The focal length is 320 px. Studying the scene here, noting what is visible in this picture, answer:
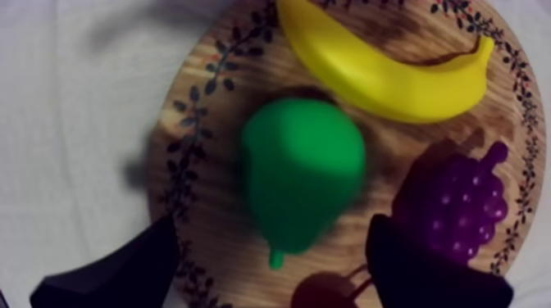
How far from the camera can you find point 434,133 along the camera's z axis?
0.637ft

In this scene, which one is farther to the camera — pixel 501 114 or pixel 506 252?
pixel 506 252

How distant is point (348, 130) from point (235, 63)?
69mm

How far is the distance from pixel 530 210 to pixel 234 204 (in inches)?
9.62

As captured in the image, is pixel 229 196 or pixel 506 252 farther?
pixel 506 252

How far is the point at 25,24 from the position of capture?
0.14 meters

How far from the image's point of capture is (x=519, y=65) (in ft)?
0.61

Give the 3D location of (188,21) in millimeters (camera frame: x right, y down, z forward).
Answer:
(-53, -74, 159)

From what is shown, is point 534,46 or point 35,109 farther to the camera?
point 534,46

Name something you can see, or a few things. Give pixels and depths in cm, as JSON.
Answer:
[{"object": "banana", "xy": [386, 70], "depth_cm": 14.5}, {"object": "small red fruit", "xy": [324, 291], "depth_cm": 20.2}, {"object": "pear", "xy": [302, 167], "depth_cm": 13.8}, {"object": "wooden board", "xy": [205, 196], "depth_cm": 17.5}]

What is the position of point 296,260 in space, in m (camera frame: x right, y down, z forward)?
(0.008, 0.067, 0.197)

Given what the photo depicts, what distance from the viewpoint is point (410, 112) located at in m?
0.15

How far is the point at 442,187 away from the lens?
0.17 meters

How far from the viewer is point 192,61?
0.16m

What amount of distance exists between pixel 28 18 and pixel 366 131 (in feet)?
0.75

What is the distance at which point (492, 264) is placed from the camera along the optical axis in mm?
220

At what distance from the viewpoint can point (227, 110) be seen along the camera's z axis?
168 mm

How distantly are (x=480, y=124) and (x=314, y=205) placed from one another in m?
0.15
